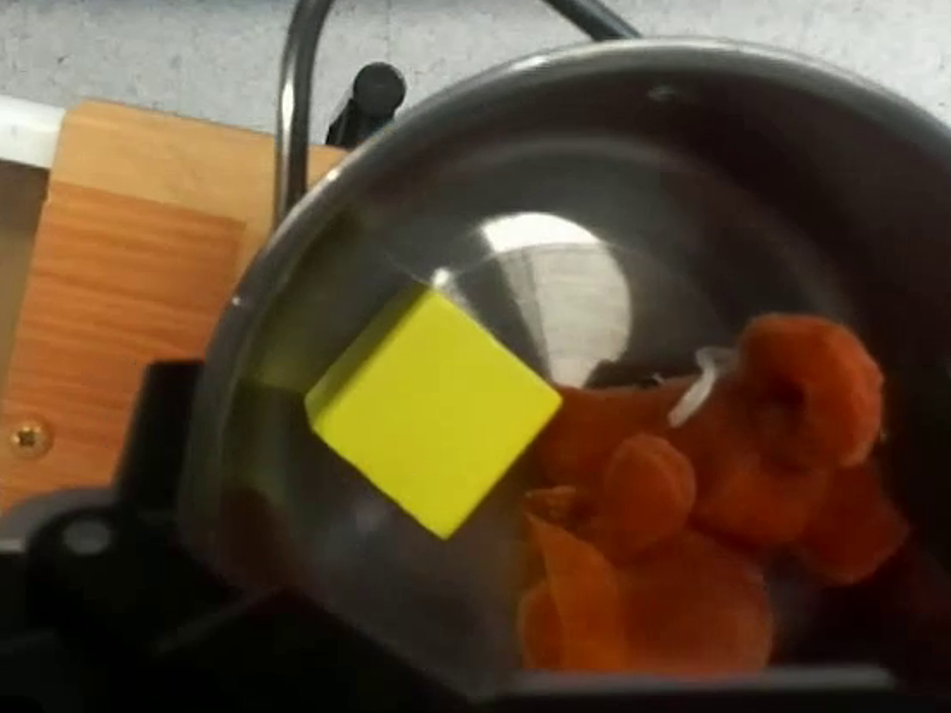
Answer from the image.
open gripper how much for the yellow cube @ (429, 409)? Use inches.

1.3 inches

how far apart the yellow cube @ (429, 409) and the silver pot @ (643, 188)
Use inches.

2.0 inches

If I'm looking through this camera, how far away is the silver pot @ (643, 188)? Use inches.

8.2 inches

